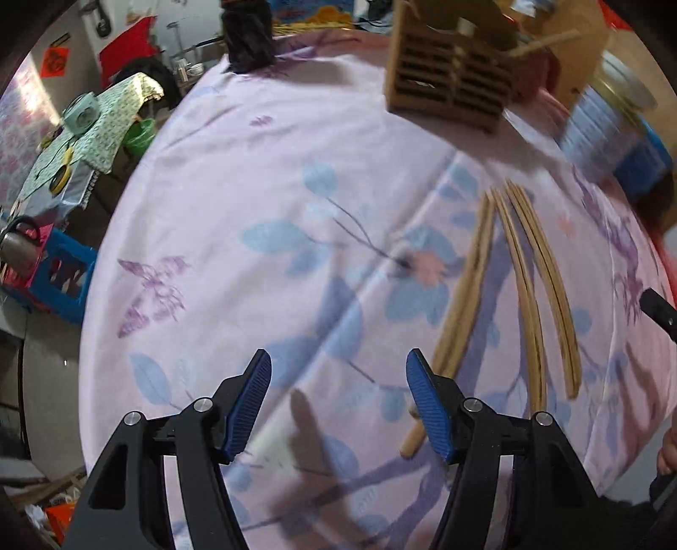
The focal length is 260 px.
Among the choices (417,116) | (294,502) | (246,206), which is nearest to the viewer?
(294,502)

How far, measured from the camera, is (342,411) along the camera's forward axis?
0.440 feet

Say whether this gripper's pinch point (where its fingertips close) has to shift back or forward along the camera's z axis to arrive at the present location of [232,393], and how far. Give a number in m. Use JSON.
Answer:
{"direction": "back", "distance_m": 0.050}

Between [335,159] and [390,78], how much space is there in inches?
5.13

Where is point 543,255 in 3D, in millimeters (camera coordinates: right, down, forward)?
(181, -29, 179)

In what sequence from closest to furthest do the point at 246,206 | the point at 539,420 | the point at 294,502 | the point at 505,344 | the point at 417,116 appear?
the point at 539,420
the point at 294,502
the point at 505,344
the point at 246,206
the point at 417,116

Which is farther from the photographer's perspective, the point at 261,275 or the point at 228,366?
the point at 261,275

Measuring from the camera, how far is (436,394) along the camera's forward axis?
0.08 m

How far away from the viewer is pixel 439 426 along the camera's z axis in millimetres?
71

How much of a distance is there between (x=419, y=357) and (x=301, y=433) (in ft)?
0.26

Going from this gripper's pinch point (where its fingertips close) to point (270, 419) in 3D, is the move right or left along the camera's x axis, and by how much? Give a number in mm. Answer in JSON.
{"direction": "left", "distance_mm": 39}

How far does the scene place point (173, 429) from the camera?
0.206 ft

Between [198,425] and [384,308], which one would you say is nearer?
[198,425]

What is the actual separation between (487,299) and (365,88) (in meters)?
0.29

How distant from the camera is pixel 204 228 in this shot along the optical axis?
0.17m

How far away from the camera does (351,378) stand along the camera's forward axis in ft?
0.46

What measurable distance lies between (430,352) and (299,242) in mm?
110

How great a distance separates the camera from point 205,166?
19.5cm

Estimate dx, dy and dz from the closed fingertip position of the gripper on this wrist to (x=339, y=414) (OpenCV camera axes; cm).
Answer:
(0.0, 3.6, 0.3)

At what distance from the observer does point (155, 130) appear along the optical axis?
1090 mm

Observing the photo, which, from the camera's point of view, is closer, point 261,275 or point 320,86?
point 261,275

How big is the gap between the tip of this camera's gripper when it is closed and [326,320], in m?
0.03

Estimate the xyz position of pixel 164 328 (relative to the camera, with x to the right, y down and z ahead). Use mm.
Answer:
(-117, 27, 143)

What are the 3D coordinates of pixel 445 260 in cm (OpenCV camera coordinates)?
(7.4, -1.9, 17.3)

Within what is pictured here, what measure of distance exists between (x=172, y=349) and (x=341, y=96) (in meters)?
0.31

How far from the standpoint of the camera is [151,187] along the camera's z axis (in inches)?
7.12

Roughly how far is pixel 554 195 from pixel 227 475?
0.40 metres
